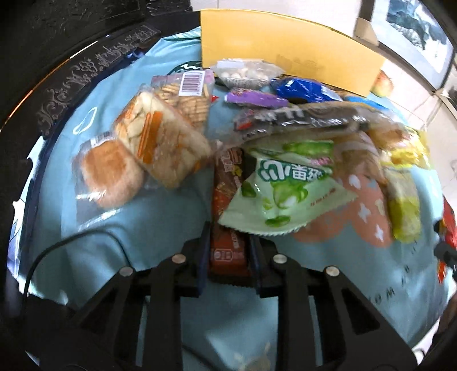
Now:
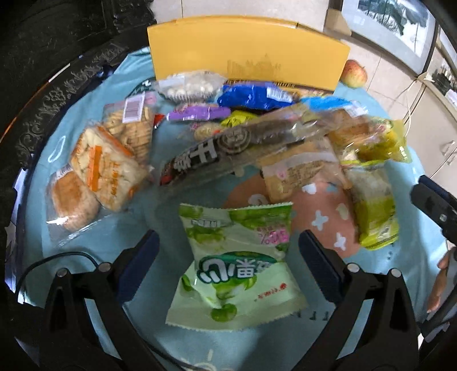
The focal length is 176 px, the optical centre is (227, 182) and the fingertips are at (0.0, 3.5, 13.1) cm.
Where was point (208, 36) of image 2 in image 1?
[263, 28]
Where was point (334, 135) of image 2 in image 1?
[374, 137]
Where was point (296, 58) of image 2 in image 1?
[338, 62]
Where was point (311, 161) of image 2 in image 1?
[361, 149]
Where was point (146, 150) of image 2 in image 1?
[204, 128]
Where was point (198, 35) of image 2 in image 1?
[254, 25]
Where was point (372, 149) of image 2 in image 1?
[403, 154]
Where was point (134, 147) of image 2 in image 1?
[193, 122]
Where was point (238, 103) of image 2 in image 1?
[295, 95]
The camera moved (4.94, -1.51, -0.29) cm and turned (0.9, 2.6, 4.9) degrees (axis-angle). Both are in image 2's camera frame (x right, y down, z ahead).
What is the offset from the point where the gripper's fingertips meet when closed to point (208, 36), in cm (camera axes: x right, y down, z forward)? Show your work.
Match in image 1: (263, 28)
Lens distortion: too large to triangulate
Depth ≈ 18.0 cm
Right of the camera ≈ -2.7 cm
Down from the camera ≈ -20.2 cm
Offset = (right, down, depth) - fingertips = (-2.7, -20.2, 18.0) - (0.0, 3.5, 13.1) = (-2.7, -23.7, 4.9) cm
Is that point where the fingertips would close? no
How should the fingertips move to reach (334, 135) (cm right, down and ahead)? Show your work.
Match in image 1: (374, 137)
Lens distortion: too large to triangulate
Depth ≈ 16.0 cm
Right of the camera ≈ 11.6 cm
Down from the camera ≈ -5.0 cm
Offset = (right, down, depth) - fingertips = (11.6, -5.0, 16.0) - (0.0, 3.5, 13.1) = (11.6, -8.5, 2.9) cm
Is that point where the fingertips would close? no
